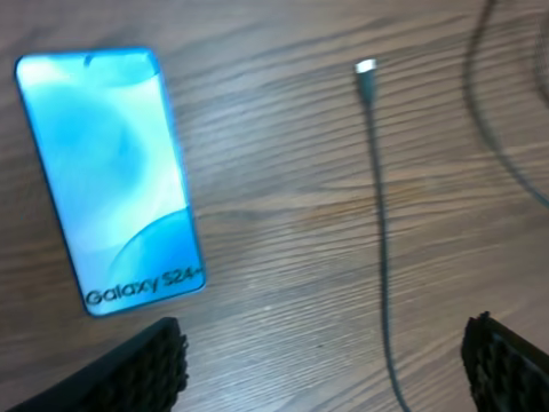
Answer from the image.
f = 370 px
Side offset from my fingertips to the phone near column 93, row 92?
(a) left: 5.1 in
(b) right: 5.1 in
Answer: a
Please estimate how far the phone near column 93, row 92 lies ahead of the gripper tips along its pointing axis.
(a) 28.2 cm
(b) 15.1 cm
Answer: b
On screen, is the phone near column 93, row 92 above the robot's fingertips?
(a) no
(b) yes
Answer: b
